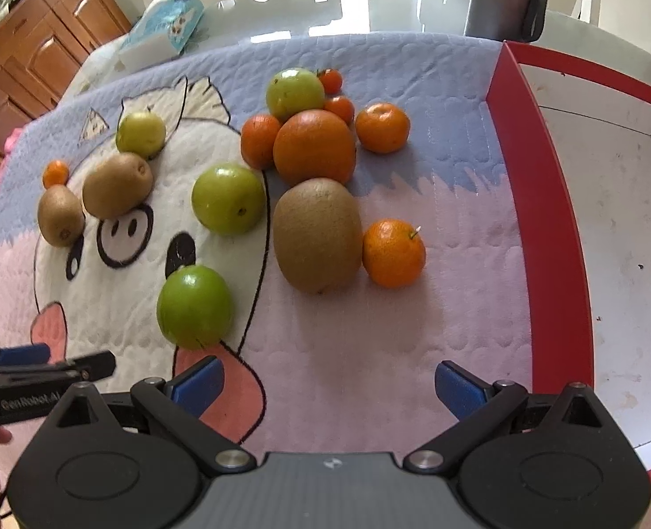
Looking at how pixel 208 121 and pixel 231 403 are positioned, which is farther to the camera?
pixel 208 121

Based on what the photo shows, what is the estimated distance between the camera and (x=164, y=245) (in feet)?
0.758

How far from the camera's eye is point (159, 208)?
9.53 inches

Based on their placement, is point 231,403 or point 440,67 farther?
point 440,67

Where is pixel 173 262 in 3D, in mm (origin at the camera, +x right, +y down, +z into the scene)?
(-112, -2, 226)

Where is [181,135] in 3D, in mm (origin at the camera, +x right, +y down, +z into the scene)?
(-130, -118, 263)

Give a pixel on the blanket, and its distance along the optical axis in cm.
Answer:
[374, 323], 19.4 cm

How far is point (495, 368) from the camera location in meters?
0.174

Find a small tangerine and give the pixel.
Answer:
(394, 253)

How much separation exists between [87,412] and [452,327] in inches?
7.33

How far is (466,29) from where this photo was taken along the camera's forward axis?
0.282 meters

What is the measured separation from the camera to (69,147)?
295 millimetres

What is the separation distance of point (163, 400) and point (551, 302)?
7.35 inches

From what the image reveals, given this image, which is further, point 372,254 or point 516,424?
point 372,254

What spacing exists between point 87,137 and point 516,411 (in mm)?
438

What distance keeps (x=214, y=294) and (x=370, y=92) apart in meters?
0.200

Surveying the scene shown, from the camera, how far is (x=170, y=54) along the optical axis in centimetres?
34.0

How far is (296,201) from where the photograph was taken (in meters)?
0.173

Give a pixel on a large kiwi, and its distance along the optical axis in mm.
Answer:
(317,235), 167 mm

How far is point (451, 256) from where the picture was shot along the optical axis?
7.88 inches

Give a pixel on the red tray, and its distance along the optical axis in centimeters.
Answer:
(547, 217), 15.5 centimeters
